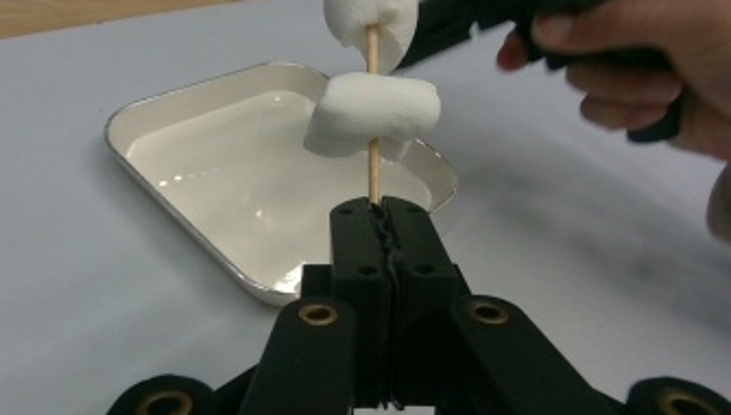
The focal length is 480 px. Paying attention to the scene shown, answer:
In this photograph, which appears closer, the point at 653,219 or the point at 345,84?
the point at 345,84

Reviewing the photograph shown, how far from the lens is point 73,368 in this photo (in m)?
0.162

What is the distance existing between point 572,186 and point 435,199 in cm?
12.1

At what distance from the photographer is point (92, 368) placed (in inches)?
6.48

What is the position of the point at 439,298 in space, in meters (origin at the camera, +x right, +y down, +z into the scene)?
(0.012, 0.015, 0.080)

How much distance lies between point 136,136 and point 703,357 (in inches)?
12.69

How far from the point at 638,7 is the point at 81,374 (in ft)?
0.827

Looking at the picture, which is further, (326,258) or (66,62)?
(66,62)

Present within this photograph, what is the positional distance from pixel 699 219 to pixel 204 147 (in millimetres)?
343

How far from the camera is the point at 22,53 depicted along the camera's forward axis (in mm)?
282

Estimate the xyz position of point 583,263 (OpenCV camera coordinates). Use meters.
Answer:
(0.126, 0.033, 0.284)

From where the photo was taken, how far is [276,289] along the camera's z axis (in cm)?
21.0

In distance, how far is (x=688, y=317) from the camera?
0.275 m

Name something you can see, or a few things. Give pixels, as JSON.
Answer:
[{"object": "thin skewer", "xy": [372, 167]}]

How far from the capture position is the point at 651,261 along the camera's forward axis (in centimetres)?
30.4

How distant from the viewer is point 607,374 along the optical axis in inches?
9.08

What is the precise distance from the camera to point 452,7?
0.217 m

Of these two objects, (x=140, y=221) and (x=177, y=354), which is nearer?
(x=177, y=354)
